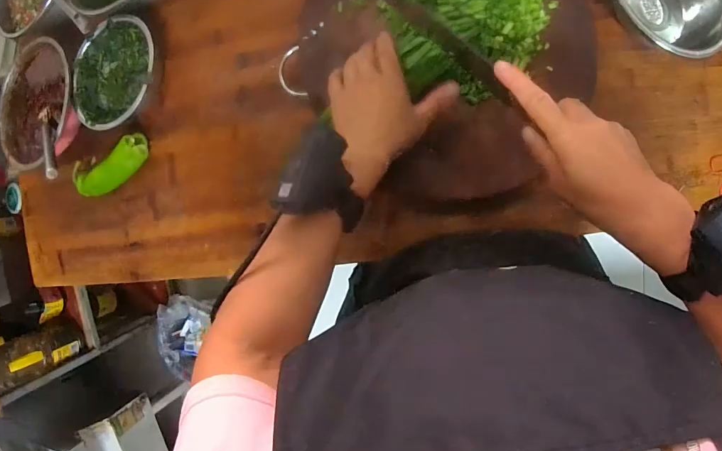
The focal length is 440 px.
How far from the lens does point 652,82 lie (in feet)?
1.355

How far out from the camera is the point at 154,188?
1.888ft

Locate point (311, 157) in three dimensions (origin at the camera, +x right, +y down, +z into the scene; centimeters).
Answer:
(-3.6, -5.0, 31.6)

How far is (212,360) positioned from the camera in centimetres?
26.8

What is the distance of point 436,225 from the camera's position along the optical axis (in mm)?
488

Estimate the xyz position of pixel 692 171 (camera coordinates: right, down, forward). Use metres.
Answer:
(0.411, -0.065, 0.426)

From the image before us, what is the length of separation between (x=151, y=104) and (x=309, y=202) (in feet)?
1.296

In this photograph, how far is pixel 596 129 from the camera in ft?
0.834

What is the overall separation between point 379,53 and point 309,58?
4.18 inches

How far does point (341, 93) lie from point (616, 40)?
0.332 m

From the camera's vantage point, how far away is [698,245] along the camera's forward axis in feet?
0.680

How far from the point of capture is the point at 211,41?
535 mm

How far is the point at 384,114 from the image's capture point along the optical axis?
14.99 inches

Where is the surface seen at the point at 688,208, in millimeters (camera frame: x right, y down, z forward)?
(214, -10, 228)

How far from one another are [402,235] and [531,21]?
28.2 centimetres

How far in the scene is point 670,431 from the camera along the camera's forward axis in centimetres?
13.8
